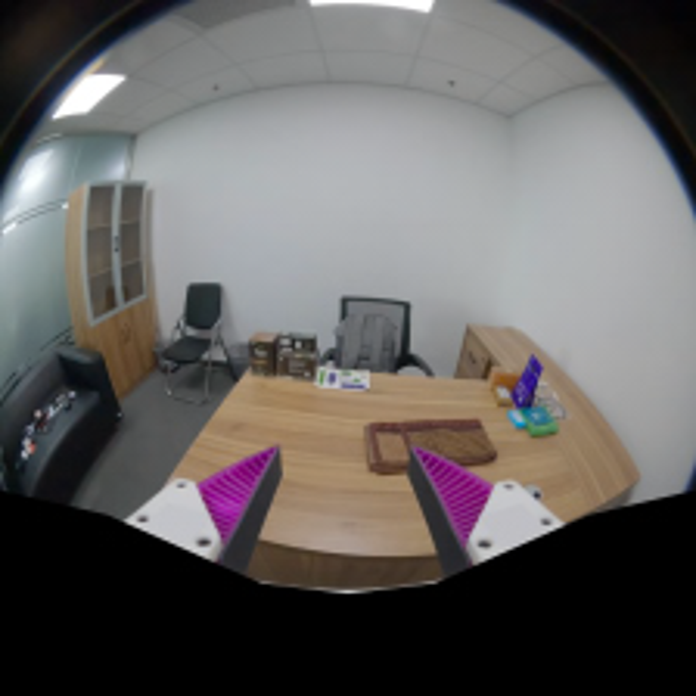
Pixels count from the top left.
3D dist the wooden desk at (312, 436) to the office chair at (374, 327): 0.85 metres
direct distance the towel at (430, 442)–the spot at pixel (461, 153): 2.03 metres
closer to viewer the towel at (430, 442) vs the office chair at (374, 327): the towel
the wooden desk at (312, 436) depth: 0.73 metres
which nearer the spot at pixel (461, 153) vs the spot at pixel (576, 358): the spot at pixel (576, 358)
